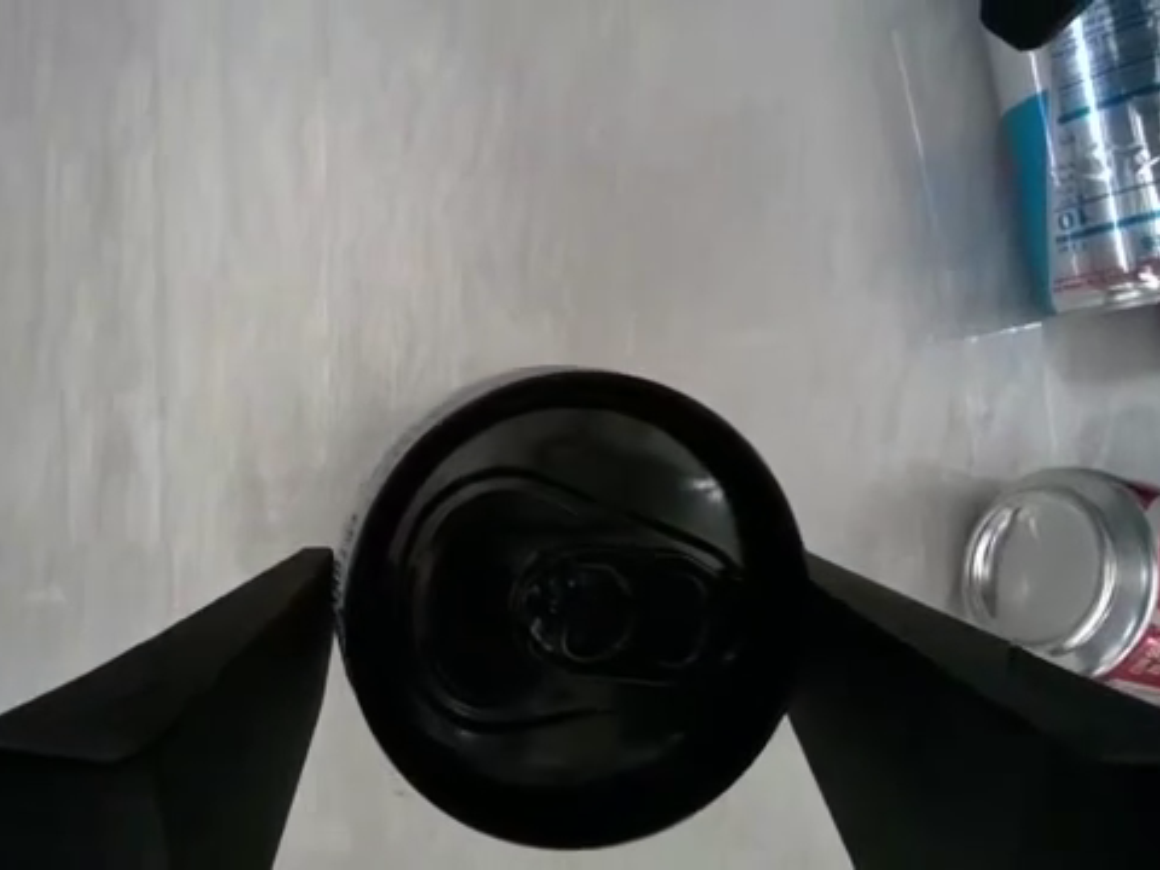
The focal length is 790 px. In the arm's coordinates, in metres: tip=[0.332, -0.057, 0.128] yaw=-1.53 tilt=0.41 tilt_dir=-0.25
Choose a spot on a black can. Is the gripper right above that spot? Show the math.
Black can: at (564, 602)
Where the gripper would land: (540, 580)
Offset right in the image ≈ -0.002 m
Offset up in the image ≈ 0.000 m
Image right, in the arm's axes = (cos(yaw), sin(yaw)) = (cos(-1.53), sin(-1.53)) = (0.041, -0.999)
Image up, in the arm's axes = (-sin(yaw), cos(yaw)) = (0.999, 0.041)
Move = offset right × image right + offset up × image up = -0.002 × (0.041, -0.999) + 0.000 × (0.999, 0.041) = (0.000, 0.002) m
Target = tip + move = (0.332, -0.057) + (0.000, 0.002) = (0.332, -0.055) m
Length of the move = √(0.000² + 0.002²) = 0.002 m
Lined up (within 0.02 m)? 0.002 < 0.02, so yes
